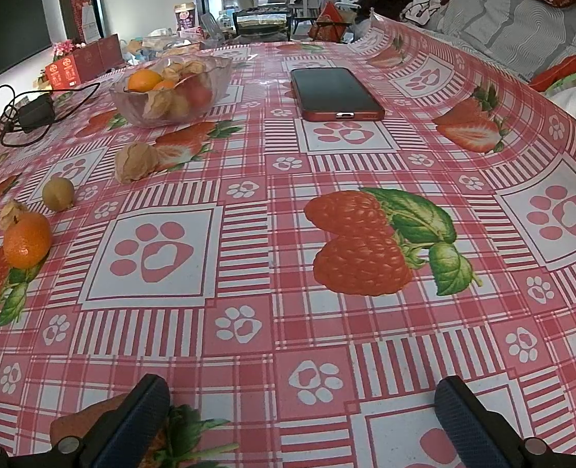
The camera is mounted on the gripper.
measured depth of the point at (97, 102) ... 16 inches.
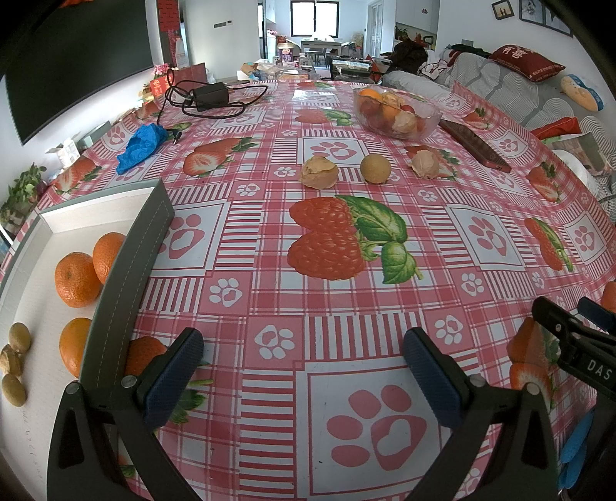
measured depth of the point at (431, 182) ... 8 inches.
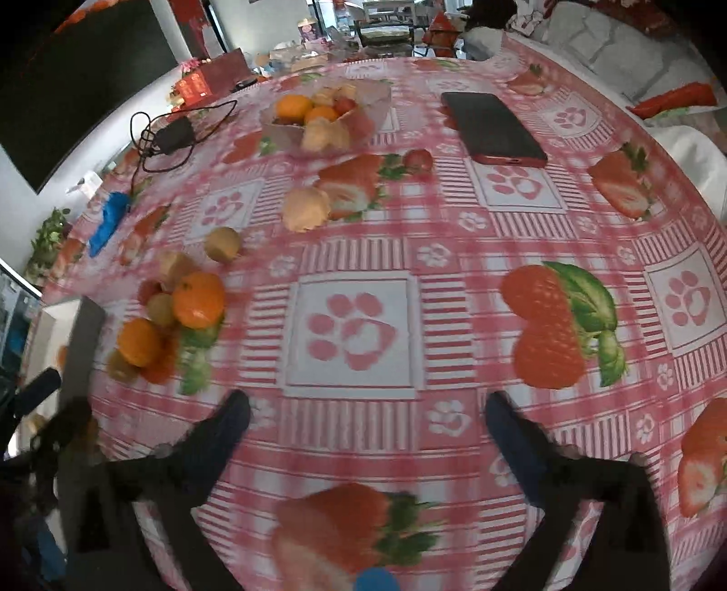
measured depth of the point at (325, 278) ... 6 inches.
